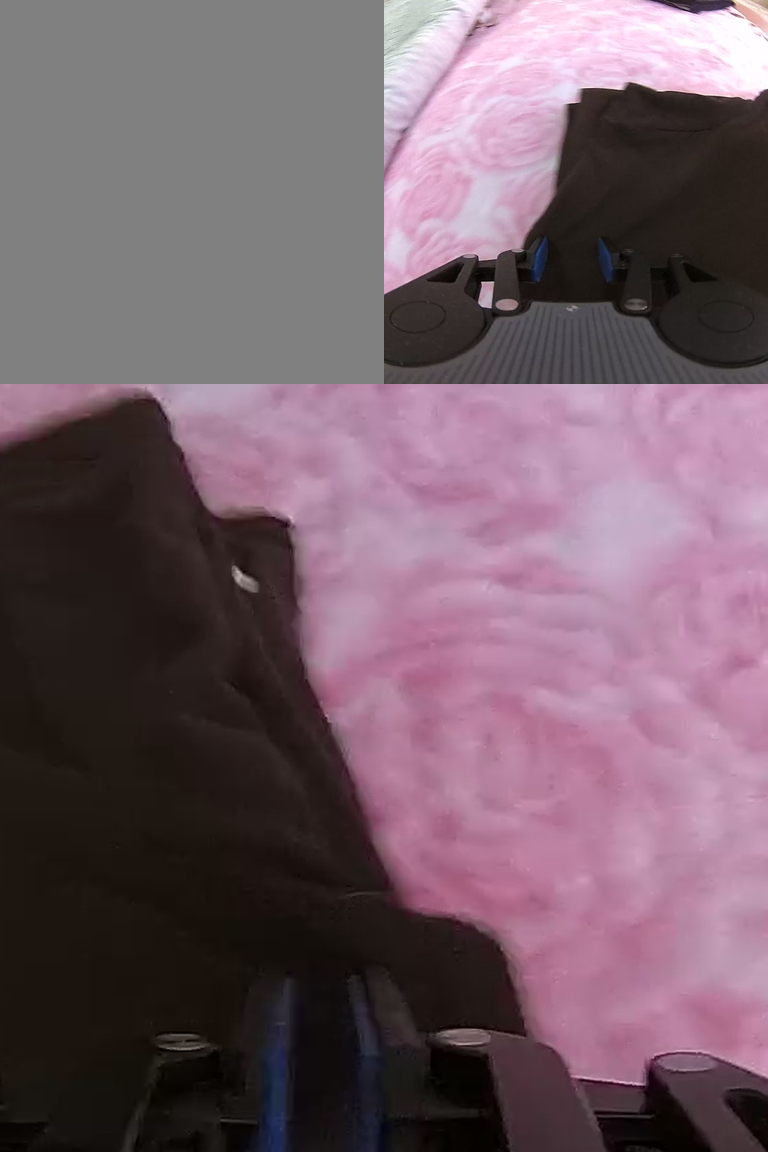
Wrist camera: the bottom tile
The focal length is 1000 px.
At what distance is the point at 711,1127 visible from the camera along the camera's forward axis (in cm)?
7.8

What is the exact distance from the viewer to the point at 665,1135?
0.084 meters

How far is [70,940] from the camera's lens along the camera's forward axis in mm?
189

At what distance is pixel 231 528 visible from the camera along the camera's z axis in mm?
293

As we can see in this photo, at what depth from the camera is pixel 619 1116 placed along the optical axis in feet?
0.287

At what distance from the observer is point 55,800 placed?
0.206 m

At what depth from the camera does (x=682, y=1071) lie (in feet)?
0.301
